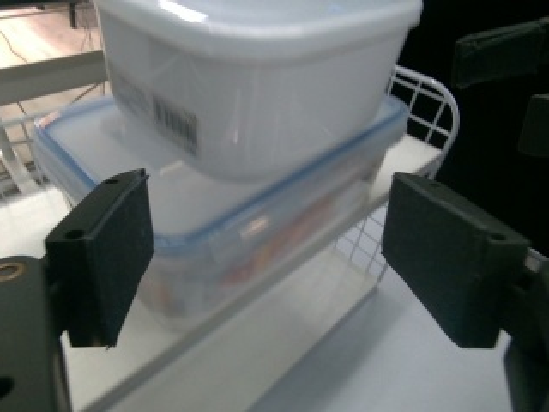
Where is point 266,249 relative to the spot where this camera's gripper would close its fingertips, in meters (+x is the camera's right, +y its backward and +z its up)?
(-0.005, -0.078, -0.020)

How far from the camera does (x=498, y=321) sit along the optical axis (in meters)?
0.084

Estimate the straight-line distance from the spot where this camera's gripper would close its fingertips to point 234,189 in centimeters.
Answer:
5.2

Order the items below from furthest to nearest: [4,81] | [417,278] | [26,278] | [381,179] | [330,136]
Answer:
[4,81], [381,179], [330,136], [417,278], [26,278]

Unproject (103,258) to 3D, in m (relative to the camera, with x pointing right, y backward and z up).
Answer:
(-0.035, -0.074, -0.011)

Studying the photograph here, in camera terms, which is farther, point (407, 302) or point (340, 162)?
point (407, 302)

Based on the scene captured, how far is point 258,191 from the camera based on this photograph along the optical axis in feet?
0.526

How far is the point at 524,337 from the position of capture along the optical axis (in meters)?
0.076

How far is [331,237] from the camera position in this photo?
251mm

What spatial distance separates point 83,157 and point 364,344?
356mm

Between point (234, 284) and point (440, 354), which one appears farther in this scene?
point (440, 354)

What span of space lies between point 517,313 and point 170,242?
0.105m

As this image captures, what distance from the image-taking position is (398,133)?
23.0 centimetres

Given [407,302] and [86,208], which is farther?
[407,302]

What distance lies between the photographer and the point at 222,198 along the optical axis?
156mm

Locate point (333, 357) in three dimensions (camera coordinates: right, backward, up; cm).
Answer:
(6.1, -39.7, -16.0)

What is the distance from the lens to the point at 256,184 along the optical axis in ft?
0.535

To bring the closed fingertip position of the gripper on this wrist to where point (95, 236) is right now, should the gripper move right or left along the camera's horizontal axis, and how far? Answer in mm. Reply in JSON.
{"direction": "left", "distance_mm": 36}

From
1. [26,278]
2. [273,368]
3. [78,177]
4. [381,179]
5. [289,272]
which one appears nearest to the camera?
[26,278]

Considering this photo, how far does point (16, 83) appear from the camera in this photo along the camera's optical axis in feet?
4.542

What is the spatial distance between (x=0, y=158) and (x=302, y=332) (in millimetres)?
1670

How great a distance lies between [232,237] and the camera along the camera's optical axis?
5.87 inches

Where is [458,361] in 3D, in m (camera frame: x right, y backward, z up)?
(0.198, -0.417, -0.168)

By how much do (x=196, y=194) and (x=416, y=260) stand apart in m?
0.091

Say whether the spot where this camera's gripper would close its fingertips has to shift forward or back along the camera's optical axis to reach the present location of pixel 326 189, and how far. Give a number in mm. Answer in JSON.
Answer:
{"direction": "forward", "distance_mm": 84}

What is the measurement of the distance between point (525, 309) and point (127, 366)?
152 mm

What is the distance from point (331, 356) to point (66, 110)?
13.42 inches
